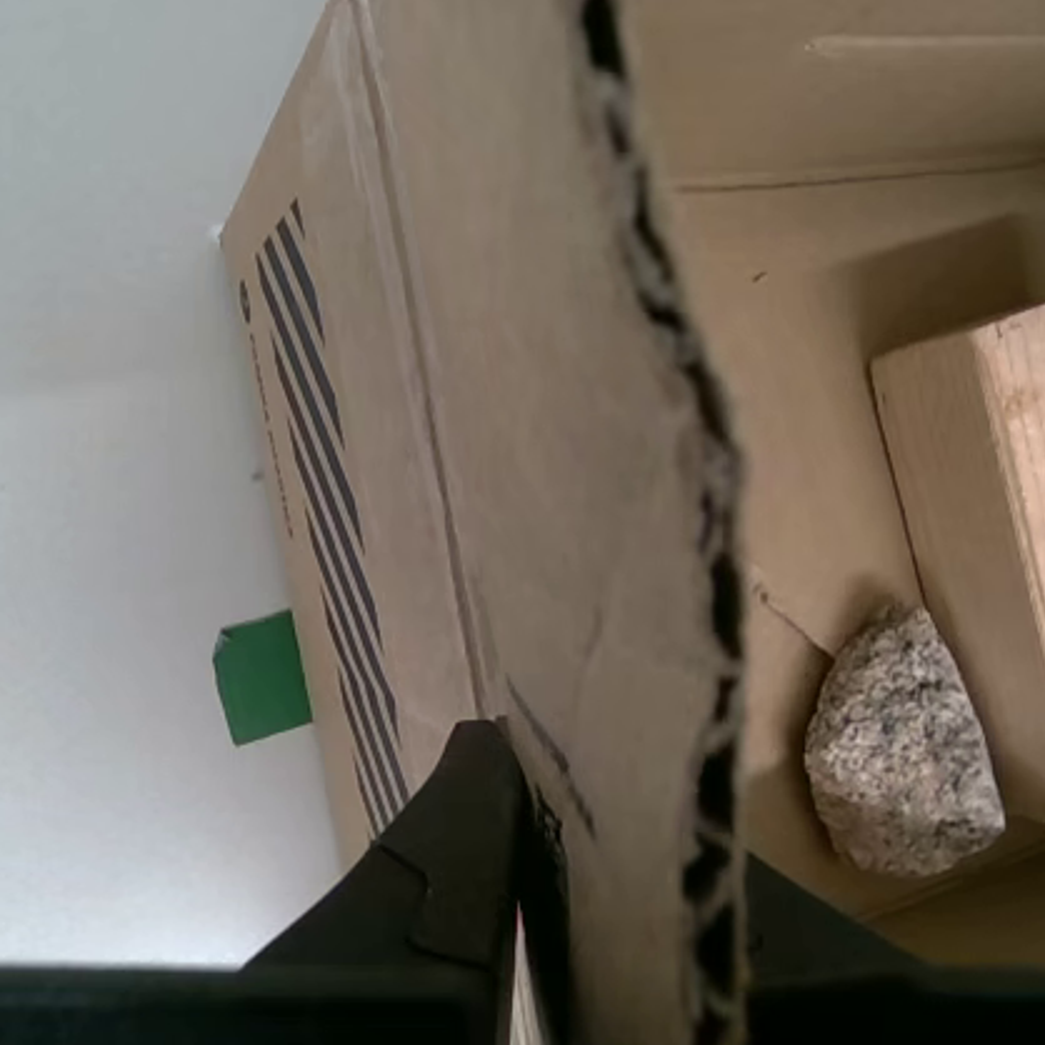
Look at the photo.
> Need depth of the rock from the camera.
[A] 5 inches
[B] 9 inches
B
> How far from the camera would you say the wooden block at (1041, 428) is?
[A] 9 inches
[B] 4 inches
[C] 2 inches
A
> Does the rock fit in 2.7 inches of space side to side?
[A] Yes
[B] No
A
